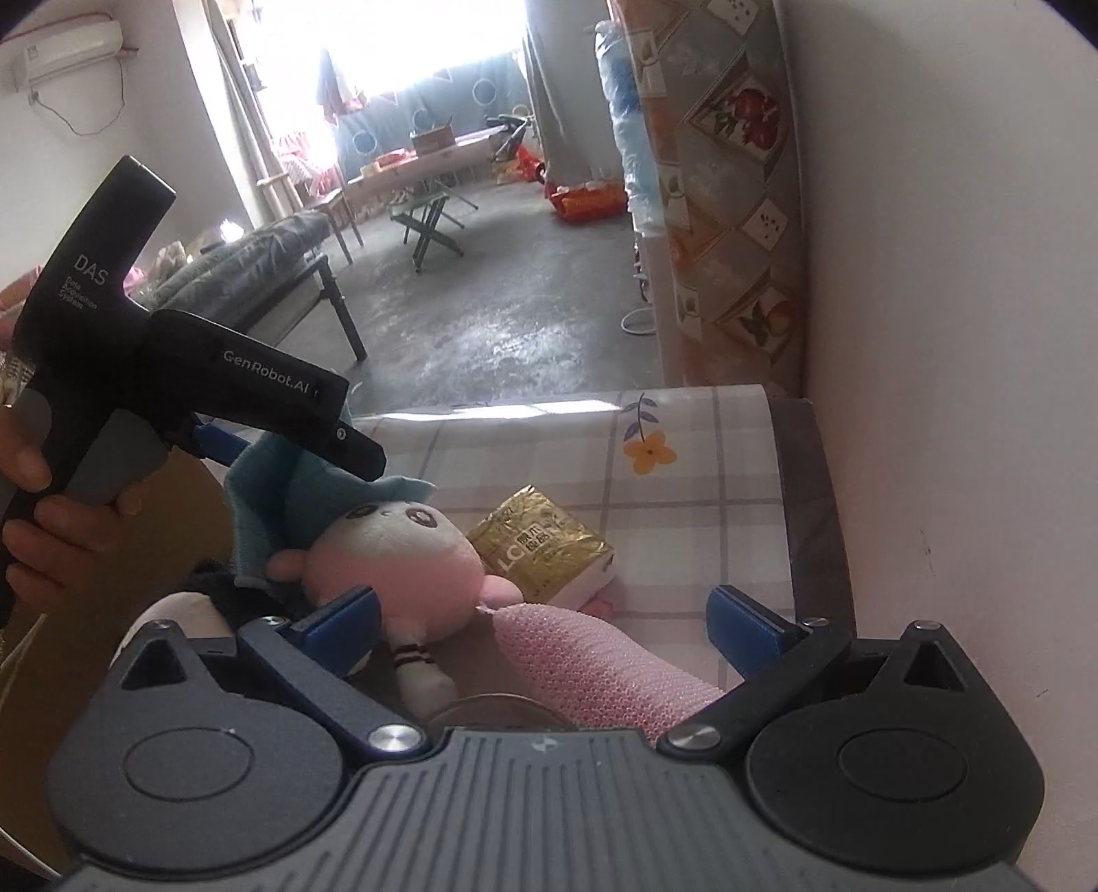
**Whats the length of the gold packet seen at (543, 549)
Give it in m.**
Roughly 0.076 m at its longest.

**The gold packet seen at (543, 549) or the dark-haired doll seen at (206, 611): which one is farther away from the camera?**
The gold packet, it's more distant.

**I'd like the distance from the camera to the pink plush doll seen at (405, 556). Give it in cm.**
Depth: 23.4 cm.

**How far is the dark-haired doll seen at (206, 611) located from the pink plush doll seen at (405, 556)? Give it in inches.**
roughly 4.1 in

